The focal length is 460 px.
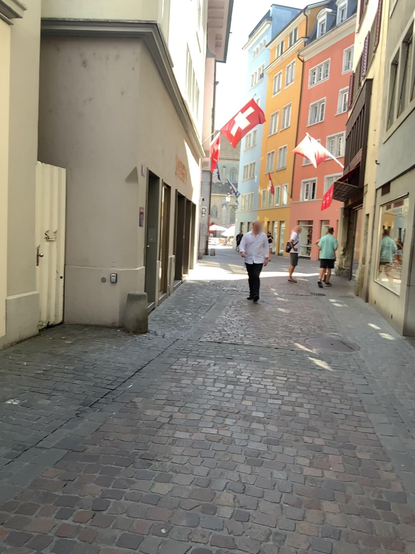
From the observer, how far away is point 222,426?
3.38 metres

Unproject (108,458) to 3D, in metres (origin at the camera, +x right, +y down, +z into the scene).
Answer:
(-0.61, 1.12, 2.82)

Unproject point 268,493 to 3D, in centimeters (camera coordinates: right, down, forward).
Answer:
(33, 119, 254)

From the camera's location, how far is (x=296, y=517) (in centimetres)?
235

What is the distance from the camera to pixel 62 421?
335 centimetres

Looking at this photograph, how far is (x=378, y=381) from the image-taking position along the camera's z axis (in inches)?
189

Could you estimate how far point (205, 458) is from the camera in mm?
2869

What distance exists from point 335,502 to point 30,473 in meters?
1.71

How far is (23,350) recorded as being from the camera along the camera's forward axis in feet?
16.1

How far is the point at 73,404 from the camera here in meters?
3.68

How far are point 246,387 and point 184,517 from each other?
82.1 inches

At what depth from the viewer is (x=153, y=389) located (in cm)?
412

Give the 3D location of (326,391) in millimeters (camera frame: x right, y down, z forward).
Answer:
(1100, 1083, 4316)

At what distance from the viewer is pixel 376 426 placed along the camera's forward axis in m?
3.60

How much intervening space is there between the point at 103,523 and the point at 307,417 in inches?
75.9
